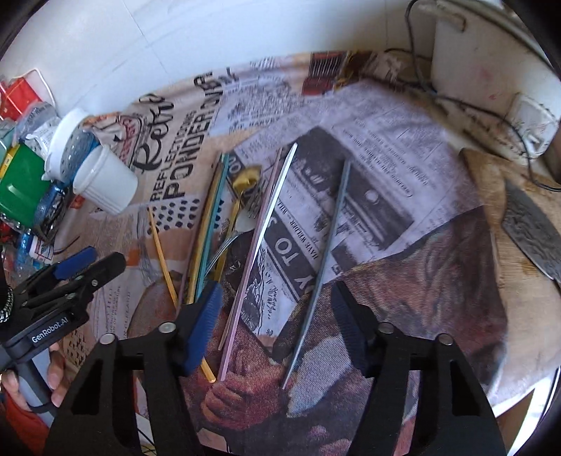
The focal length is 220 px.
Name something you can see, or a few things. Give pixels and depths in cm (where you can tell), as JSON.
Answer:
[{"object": "wooden board", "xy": [491, 196]}, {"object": "grey chopstick", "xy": [326, 253], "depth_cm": 19.2}, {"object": "pink chopstick", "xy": [246, 283], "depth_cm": 19.8}, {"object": "green tin", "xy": [21, 186]}, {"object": "cleaver", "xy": [533, 228]}]

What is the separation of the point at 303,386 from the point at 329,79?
44.0 cm

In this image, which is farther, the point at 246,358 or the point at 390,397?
the point at 246,358

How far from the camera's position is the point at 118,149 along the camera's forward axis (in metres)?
0.400

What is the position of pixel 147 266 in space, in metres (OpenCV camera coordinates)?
(-0.159, 0.043, 0.237)

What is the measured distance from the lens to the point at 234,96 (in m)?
0.346

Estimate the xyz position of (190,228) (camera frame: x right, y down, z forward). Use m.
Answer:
(-0.098, -0.004, 0.242)

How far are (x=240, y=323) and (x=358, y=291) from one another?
0.360ft

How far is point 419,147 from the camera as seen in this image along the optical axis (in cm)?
21.2

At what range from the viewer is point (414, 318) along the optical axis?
0.149m

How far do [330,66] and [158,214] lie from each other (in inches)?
15.13

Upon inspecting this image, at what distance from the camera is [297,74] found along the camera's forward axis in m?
0.328

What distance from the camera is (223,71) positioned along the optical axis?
0.305m

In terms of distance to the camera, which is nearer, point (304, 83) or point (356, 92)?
point (356, 92)

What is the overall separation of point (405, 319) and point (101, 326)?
377mm

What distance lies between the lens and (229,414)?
14.9 cm

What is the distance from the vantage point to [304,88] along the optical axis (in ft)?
1.006

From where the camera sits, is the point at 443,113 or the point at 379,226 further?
the point at 443,113
